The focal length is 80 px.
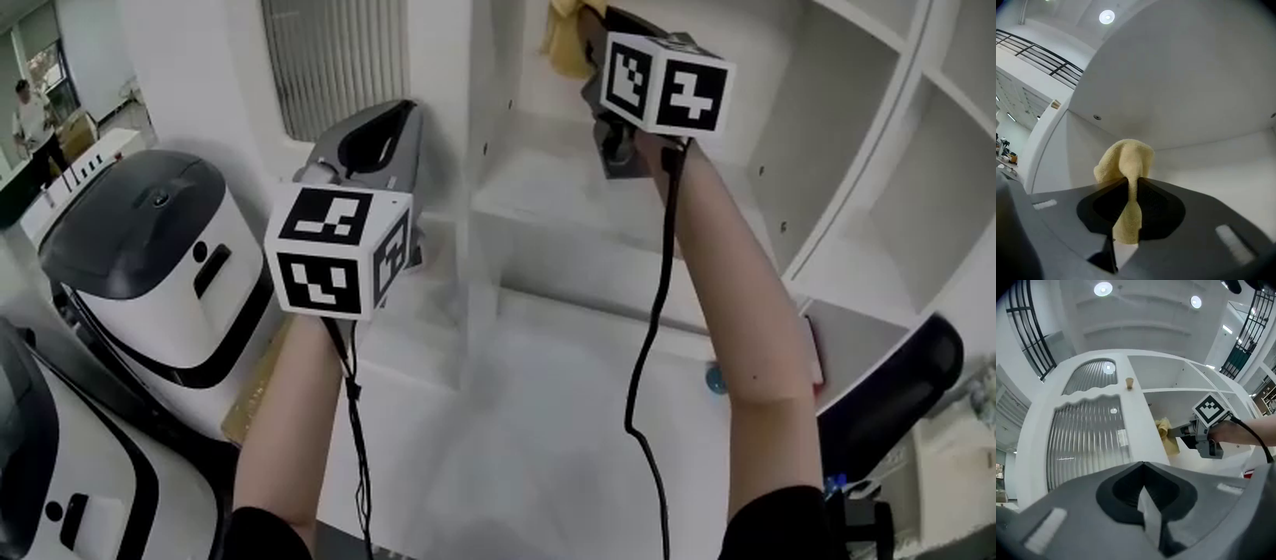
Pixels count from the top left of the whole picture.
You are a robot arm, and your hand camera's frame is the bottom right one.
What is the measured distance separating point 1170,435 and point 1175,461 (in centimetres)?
18.5

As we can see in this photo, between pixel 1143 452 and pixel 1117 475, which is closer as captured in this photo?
pixel 1117 475

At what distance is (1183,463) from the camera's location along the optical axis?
0.34m

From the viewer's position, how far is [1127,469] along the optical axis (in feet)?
0.28

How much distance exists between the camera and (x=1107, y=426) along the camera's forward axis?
15.9 centimetres

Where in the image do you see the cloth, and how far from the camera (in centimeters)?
[1165,434], 27.2 centimeters

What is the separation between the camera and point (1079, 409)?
0.18m

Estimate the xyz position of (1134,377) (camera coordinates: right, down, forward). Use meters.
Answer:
(-0.005, -0.129, 0.235)

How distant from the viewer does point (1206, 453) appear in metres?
0.16

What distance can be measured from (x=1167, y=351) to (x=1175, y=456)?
11.824 feet

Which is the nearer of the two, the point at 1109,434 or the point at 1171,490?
the point at 1171,490

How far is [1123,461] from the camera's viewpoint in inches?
4.97

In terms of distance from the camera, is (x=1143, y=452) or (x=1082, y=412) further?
(x=1082, y=412)

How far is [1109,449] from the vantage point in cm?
13.6

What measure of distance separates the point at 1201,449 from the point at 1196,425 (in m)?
0.07

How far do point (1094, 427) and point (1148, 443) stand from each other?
0.353ft

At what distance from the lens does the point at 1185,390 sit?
0.25 meters

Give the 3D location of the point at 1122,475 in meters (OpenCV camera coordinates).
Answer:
(-0.013, 0.052, 0.068)
